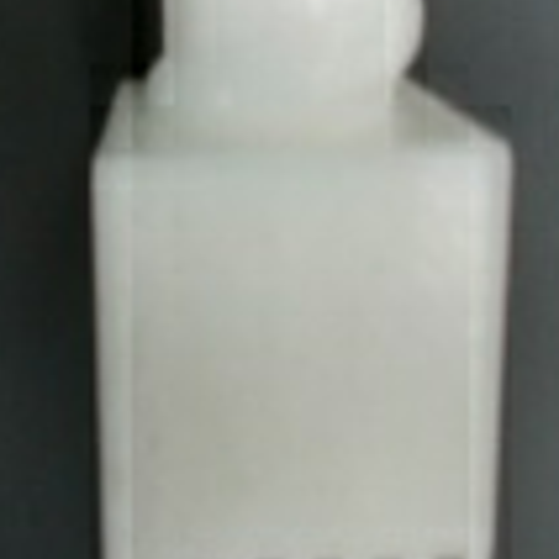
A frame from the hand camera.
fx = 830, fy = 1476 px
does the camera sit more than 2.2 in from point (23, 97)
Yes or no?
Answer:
Yes.
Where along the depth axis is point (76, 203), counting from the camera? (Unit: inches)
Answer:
3.8
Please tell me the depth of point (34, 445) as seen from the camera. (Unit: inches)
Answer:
3.9
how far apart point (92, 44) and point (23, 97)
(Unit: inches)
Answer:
0.3
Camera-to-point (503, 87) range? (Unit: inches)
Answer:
3.9
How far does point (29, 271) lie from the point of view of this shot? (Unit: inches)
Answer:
3.8
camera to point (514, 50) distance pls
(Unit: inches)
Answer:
3.9
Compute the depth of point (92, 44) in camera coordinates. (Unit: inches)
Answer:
3.7
